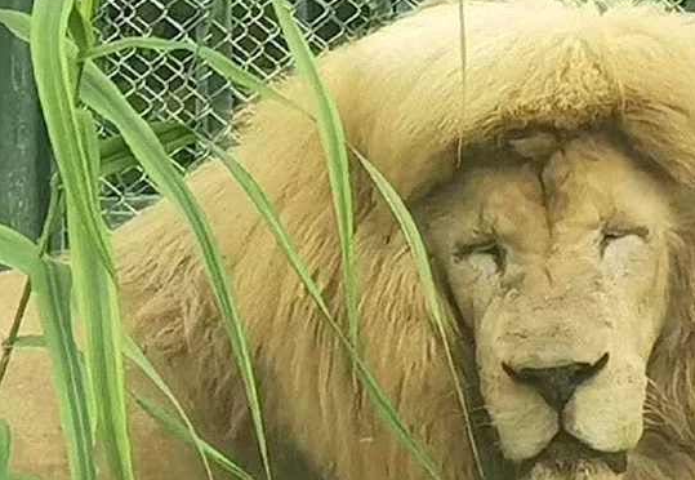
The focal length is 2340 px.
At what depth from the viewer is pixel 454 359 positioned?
327 centimetres

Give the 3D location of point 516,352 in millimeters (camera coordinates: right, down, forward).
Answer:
(223, 149, 3090)

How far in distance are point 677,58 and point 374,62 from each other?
1.47ft

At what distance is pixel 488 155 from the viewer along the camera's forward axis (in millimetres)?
3290

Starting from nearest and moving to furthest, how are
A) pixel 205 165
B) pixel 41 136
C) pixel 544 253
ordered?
pixel 544 253
pixel 205 165
pixel 41 136

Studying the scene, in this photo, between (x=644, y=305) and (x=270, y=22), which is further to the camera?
(x=270, y=22)

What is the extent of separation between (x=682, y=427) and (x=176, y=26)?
1.94 metres

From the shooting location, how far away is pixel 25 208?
4.61 meters

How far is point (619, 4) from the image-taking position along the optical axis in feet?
11.6

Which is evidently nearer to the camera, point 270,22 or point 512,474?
point 512,474

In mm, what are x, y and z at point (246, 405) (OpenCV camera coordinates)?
(-151, 248, 3528)

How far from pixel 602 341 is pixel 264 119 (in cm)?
81

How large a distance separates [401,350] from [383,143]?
0.30m

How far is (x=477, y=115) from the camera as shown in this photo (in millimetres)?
3238

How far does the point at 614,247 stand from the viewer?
3.23 m

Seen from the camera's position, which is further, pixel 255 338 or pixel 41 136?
pixel 41 136

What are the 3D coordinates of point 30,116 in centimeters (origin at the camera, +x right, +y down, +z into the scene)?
(-62, -24, 461)

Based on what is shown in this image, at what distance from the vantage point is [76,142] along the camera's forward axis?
1885 mm

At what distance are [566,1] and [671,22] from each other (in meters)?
0.16

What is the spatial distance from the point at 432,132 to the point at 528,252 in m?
0.22

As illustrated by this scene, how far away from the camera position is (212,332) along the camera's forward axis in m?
3.63

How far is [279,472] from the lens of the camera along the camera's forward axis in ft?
11.9

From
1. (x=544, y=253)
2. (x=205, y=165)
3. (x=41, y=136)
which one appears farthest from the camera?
(x=41, y=136)
